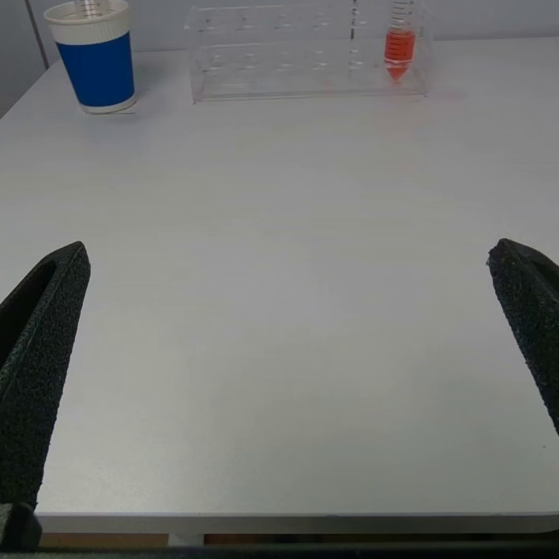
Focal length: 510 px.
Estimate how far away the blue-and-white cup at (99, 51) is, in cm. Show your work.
Physical size: about 6.9 cm
Opposite edges: (64, 65), (130, 39)
Apparent size = sqrt((130 - 64)^2 + (65 - 39)^2) = 71 px
Distance = focal length * physical size / apparent size = 510 * 6.9 / 71 = 49.6 cm
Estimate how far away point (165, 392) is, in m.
0.263
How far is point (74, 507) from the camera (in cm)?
21.9
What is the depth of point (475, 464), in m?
0.224
